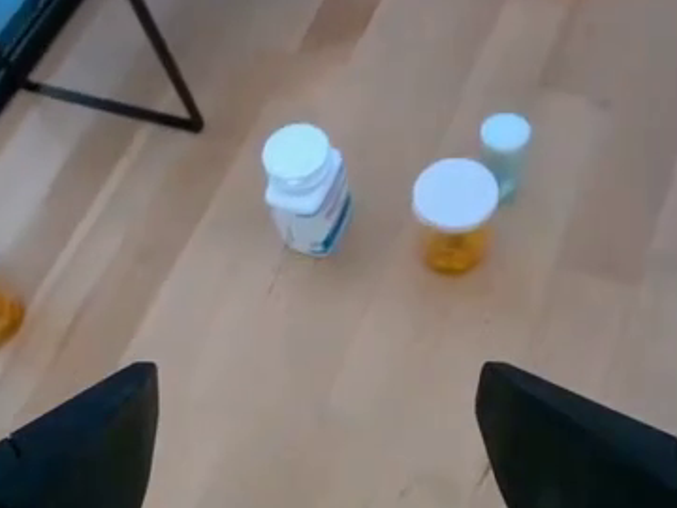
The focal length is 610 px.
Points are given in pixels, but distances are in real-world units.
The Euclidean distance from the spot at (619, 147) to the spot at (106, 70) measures 16.3 inches.
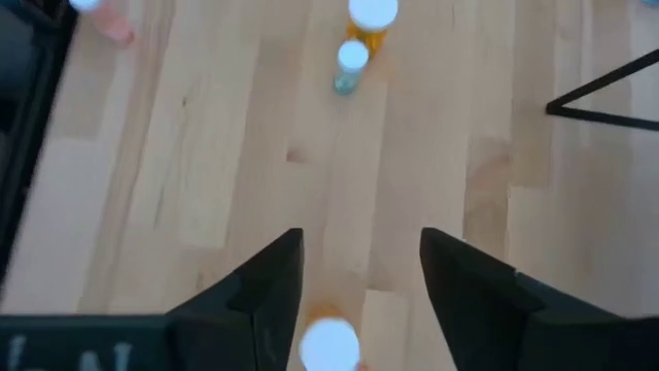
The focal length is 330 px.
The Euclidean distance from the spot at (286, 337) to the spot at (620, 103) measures 18.5 inches.
